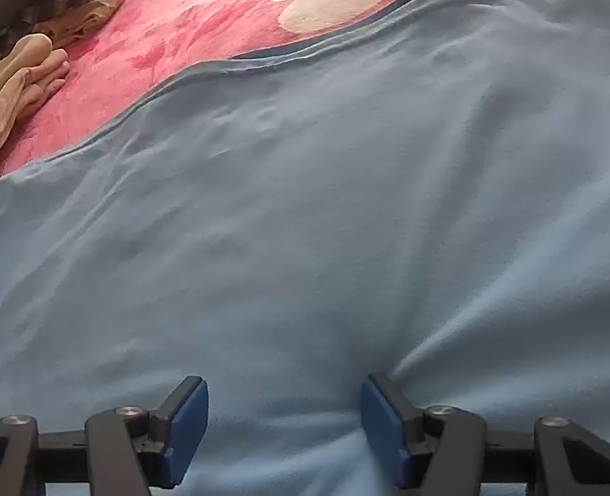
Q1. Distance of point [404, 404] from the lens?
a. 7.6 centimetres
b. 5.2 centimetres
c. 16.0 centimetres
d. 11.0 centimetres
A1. d. 11.0 centimetres

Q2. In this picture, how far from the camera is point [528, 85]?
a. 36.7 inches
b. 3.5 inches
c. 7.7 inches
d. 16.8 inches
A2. c. 7.7 inches

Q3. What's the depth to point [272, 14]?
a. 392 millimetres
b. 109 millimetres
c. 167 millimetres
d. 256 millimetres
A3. a. 392 millimetres

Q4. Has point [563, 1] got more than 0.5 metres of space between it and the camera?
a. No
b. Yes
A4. a. No

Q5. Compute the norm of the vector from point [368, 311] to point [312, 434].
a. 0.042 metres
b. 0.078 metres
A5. a. 0.042 metres

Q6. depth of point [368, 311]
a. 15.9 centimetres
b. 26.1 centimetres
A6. a. 15.9 centimetres

